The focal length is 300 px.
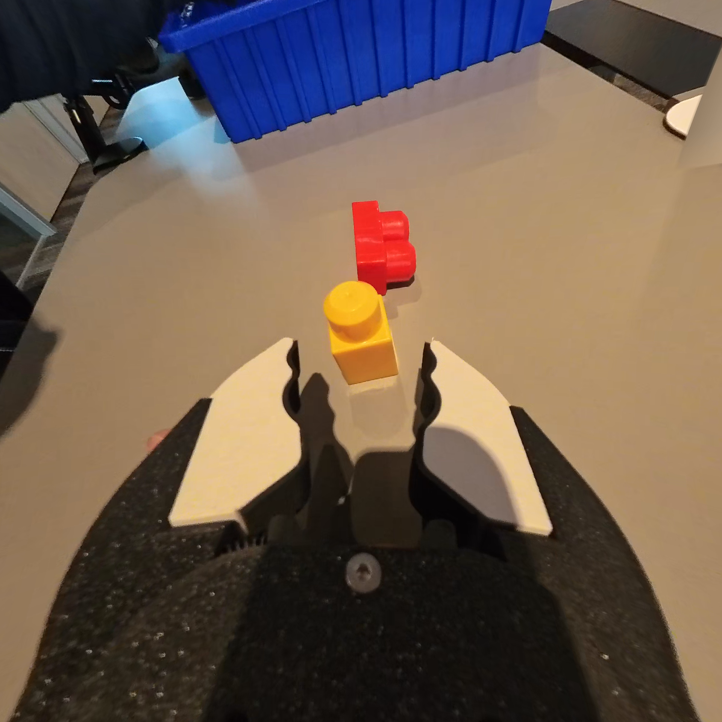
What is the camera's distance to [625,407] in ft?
0.49

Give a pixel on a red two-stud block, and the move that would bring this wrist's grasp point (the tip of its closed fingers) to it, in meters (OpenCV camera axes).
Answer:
[381,246], offset (0.012, -0.065, 0.048)

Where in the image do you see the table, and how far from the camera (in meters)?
(547,273), 0.197 meters

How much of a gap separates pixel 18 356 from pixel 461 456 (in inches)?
14.30

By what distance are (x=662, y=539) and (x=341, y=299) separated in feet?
0.55

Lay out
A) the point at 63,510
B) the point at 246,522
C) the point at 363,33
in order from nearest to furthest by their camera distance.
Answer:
the point at 246,522 → the point at 63,510 → the point at 363,33

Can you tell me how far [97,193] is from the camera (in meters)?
0.38

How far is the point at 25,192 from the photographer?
6.289ft

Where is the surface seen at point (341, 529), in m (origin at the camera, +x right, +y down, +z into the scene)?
(-0.010, 0.082, 0.147)

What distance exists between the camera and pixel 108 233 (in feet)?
1.08

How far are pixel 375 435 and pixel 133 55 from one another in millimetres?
527

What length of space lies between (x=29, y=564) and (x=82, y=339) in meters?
0.16

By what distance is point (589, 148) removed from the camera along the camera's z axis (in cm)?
24.8

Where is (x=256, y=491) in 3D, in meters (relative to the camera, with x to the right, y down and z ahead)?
(-0.023, 0.028, 0.066)

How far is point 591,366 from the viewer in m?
0.16

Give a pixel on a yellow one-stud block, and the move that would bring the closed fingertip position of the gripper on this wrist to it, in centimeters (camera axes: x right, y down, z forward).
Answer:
[361, 340], offset (0.0, -0.2, 0.4)

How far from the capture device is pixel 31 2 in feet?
0.86

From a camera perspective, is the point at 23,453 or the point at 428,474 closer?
the point at 428,474

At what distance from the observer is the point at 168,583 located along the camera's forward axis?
51 millimetres

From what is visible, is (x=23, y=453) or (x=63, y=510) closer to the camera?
(x=63, y=510)

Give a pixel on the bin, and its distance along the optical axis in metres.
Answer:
(351, 58), 0.326 metres
